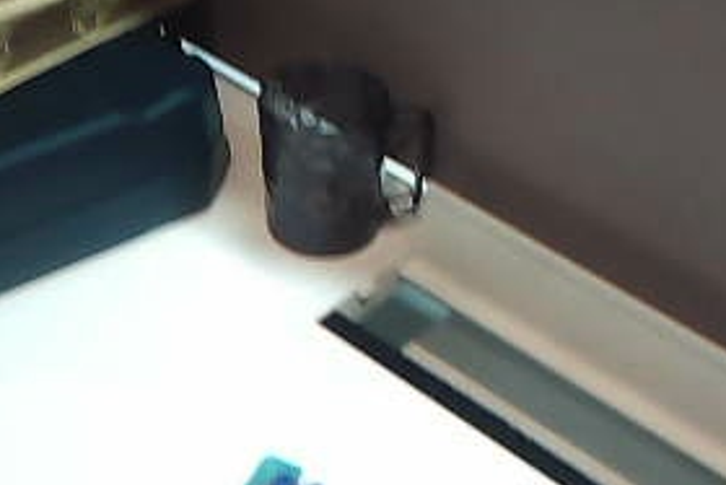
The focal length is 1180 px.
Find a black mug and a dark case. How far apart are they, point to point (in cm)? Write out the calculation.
Black mug: at (338, 141), depth ≈ 68.7 cm
Dark case: at (102, 149), depth ≈ 67.5 cm
Difference in the image plane ≈ 13.3 cm
Depth difference = 68.7 - 67.5 = 1.2 cm
Total distance = √(difference in the image plane² + depth difference²) = √(13.3² + 1.2²) = 13.4 cm
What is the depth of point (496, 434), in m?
0.652
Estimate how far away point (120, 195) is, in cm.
70.3
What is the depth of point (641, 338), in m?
0.665
